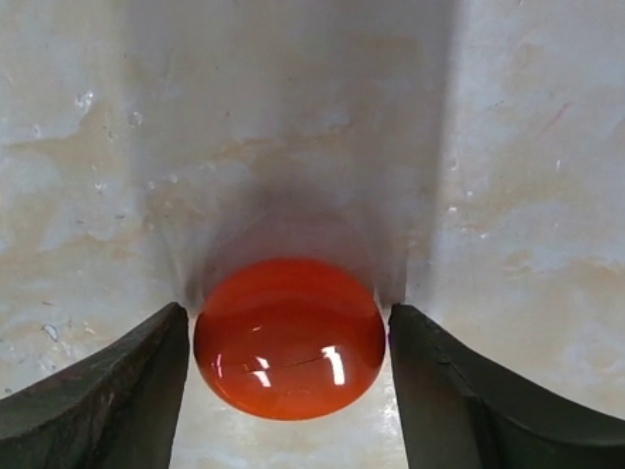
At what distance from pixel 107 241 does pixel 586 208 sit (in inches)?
4.70

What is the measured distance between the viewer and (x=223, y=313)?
0.133m

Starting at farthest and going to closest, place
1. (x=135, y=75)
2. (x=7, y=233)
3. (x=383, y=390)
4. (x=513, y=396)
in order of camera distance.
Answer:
(x=383, y=390)
(x=7, y=233)
(x=135, y=75)
(x=513, y=396)

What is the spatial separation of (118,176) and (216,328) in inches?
1.67

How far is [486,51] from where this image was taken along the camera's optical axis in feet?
0.378

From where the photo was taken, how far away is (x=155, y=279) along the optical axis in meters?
0.146

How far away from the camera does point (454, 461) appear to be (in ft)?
0.299

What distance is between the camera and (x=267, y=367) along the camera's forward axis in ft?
0.437

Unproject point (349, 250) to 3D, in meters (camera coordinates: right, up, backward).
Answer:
(0.009, -0.004, -0.143)

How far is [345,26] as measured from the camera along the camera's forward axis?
0.111 m

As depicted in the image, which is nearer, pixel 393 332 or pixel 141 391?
pixel 141 391

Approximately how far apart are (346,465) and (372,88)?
0.136m

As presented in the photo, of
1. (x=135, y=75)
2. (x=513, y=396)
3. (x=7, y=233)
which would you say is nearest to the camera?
(x=513, y=396)

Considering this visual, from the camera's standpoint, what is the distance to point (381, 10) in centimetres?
11.0

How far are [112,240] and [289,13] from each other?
70 millimetres

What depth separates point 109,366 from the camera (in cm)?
9.7

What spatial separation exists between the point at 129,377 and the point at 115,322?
0.063 meters

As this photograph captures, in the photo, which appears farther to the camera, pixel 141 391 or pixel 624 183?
pixel 624 183

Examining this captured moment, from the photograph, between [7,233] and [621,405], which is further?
[621,405]

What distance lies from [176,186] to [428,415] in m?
0.075

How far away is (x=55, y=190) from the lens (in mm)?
130

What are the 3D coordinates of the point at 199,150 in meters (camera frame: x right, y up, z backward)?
(-0.026, 0.019, -0.126)

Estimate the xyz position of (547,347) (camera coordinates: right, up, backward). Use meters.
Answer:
(0.070, -0.034, -0.165)
